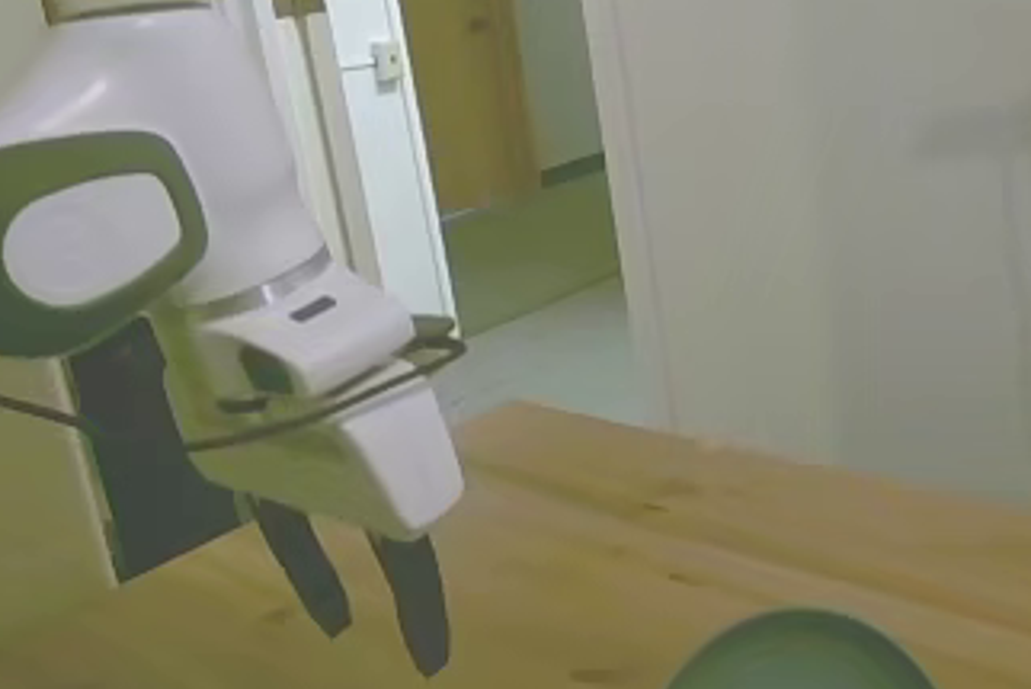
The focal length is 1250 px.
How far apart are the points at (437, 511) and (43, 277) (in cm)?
19.3
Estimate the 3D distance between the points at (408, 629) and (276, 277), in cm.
18.8
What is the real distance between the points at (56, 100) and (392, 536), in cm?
24.3
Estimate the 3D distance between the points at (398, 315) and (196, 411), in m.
0.168
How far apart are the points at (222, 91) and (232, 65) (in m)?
0.013
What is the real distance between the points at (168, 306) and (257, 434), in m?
0.086
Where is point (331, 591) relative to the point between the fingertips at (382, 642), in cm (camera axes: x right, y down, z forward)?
-3.3, -2.2, 2.1
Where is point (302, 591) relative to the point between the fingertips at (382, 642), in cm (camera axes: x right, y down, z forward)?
-4.6, -2.4, 1.2
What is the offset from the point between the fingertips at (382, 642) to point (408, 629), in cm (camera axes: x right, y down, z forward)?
2.5, -2.2, -5.1
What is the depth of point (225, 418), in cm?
64.4
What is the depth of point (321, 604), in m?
0.688
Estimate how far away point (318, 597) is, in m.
0.686
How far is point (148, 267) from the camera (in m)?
0.509
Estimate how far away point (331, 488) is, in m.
0.595
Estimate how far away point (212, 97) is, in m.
0.545
